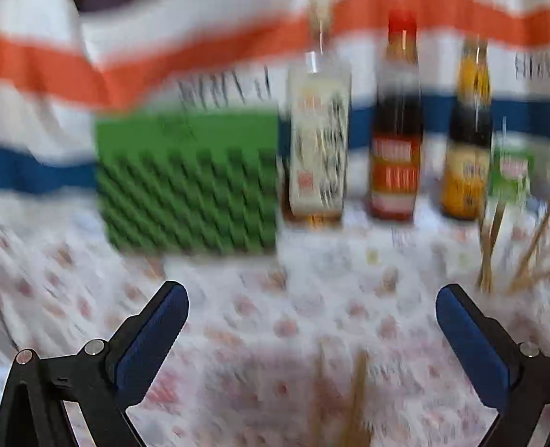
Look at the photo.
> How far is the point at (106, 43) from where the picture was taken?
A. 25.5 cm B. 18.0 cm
A.
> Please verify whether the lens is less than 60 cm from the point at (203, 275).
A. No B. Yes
B.
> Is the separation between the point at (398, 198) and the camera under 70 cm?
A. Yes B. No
A.
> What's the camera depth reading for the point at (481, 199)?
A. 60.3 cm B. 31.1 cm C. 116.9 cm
B.
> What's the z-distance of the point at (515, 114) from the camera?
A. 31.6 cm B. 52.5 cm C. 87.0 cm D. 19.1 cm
A.
